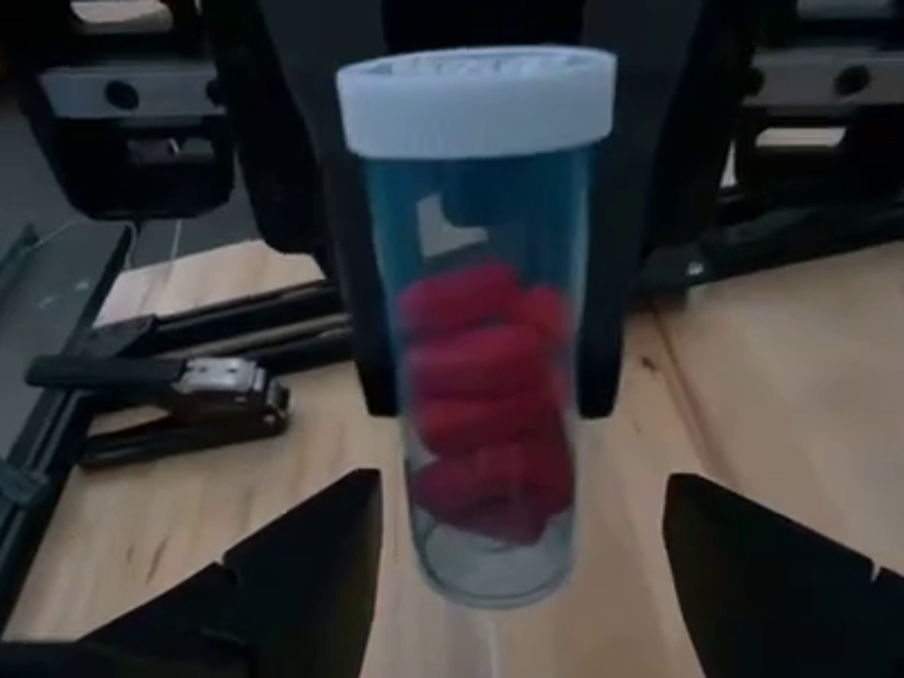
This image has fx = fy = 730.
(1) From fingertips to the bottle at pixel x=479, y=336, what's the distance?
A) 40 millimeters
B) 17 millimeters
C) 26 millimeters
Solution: A)
